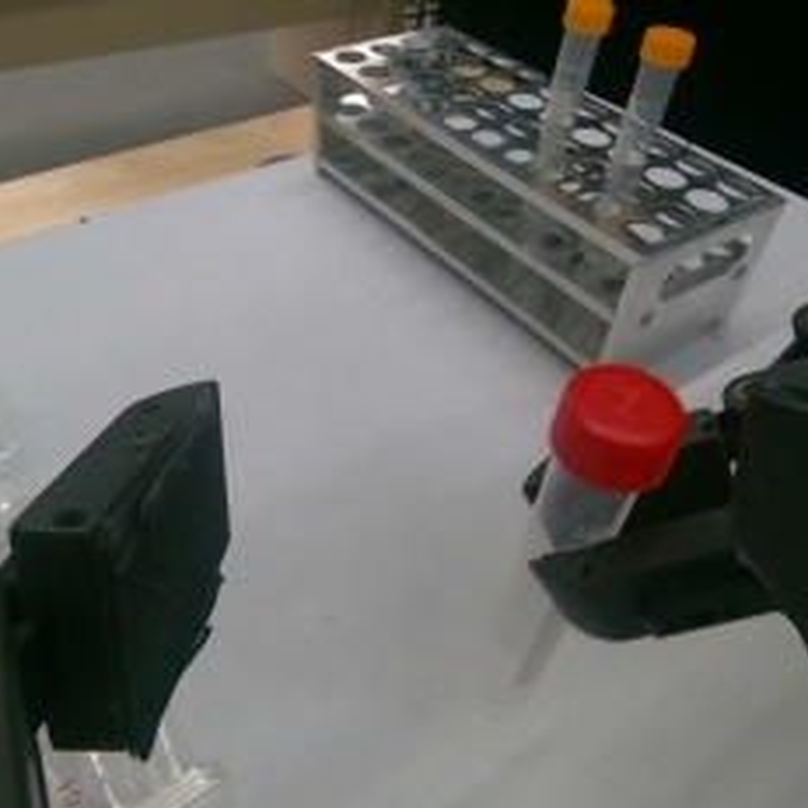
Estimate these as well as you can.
[request] If the red cap at column 620, row 414 and the orange cap at column 666, row 47 swapped places, would the red cap at column 620, row 414 end up farther from the camera than it is now?
A: yes
B: no
[reply] A
[request] If this photo were rotated 180 degrees, which would then sit nearer the top edge, the orange cap at column 666, row 47 or the red cap at column 620, row 414?
A: the orange cap
B: the red cap
[reply] B
[request] Which way should the camera pan to bring the red cap at column 620, row 414 to the middle of the frame: left or right?
A: right
B: left
[reply] A
